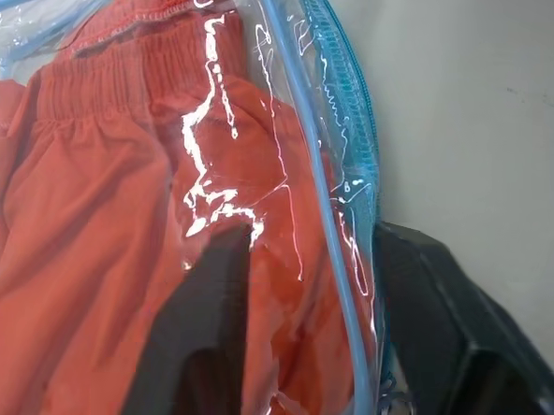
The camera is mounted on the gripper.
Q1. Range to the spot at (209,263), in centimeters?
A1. 7.4 cm

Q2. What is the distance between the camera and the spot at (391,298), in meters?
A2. 0.085 m

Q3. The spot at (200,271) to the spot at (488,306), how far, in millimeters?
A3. 53 mm

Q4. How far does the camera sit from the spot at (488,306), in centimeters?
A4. 6.6 cm

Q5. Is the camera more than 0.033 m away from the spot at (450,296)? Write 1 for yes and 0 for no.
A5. 1

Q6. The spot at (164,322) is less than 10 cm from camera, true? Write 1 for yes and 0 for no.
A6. 1

